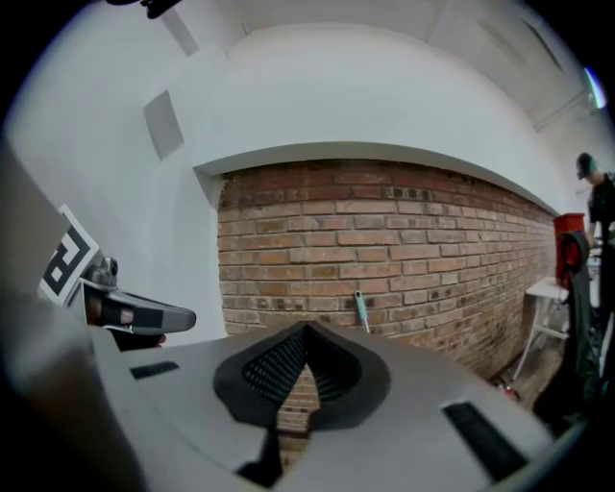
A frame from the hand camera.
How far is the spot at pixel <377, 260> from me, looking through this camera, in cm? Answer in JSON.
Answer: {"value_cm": 48.8}
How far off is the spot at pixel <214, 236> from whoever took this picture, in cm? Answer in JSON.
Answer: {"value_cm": 52.8}
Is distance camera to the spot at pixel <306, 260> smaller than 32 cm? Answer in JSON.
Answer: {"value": false}
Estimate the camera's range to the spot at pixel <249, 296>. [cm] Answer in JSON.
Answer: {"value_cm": 51.5}
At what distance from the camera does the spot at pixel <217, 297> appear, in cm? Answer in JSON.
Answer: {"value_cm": 51.3}
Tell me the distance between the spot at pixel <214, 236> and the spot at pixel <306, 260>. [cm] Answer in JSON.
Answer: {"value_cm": 38.3}
